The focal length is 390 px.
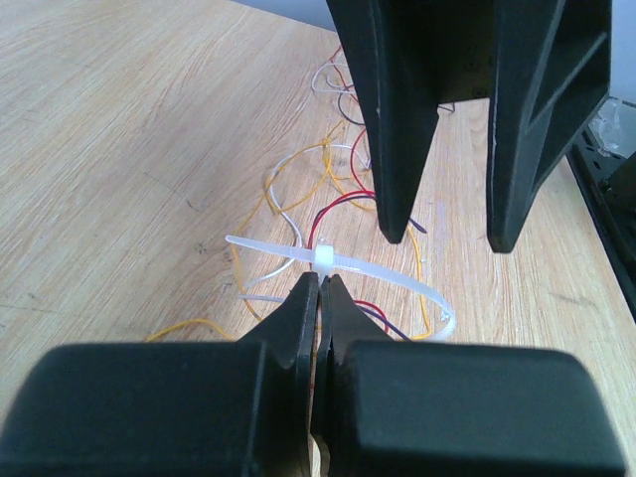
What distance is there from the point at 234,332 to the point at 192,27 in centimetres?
42.5

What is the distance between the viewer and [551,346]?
28.8cm

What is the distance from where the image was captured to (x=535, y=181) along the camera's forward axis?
136 millimetres

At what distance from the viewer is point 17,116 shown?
323 millimetres

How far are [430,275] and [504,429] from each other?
0.288 m

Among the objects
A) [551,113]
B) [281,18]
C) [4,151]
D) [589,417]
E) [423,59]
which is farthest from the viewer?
[281,18]

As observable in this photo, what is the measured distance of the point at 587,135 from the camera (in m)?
0.515

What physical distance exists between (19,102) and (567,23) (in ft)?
1.321

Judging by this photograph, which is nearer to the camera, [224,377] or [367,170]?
[224,377]

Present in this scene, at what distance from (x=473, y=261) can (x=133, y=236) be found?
0.879ft

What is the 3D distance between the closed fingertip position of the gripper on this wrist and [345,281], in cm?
14.0

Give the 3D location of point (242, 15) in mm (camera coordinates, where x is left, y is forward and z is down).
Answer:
(106, 543, -315)

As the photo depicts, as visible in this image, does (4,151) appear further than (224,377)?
Yes

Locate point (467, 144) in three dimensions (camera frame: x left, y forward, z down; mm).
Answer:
(-173, 449, -110)

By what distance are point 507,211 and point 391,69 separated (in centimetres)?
6.6

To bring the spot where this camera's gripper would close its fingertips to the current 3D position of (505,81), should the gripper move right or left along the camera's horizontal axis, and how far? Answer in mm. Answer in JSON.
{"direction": "right", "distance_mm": 62}

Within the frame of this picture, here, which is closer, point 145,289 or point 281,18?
point 145,289

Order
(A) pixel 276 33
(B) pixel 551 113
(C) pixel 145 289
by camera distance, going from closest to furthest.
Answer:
(B) pixel 551 113, (C) pixel 145 289, (A) pixel 276 33

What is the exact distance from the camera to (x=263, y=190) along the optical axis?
329mm

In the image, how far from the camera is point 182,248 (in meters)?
0.274

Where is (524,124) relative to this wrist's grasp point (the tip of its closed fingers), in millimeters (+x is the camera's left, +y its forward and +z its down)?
(-68, -33, -53)

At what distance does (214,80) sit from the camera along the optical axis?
0.421 metres

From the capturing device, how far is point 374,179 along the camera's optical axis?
5.82 inches

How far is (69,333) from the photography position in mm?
220

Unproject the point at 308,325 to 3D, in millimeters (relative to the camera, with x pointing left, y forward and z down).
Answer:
(2, 92, 20)

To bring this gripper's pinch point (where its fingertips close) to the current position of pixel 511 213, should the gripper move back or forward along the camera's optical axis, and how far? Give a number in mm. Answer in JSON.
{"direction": "back", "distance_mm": 29}

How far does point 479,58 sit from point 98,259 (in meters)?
0.248
